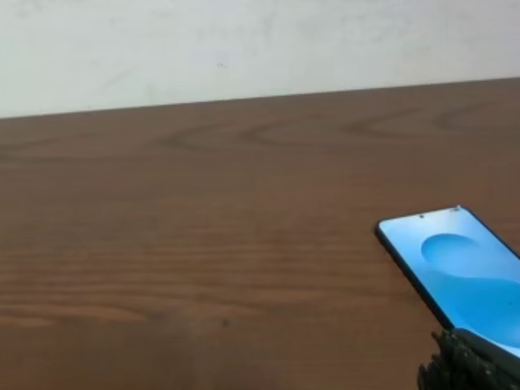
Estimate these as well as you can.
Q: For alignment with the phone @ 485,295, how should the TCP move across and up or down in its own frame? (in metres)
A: 0.181 m to the right, 0.122 m down
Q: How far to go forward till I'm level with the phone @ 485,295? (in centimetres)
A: 17.0 cm
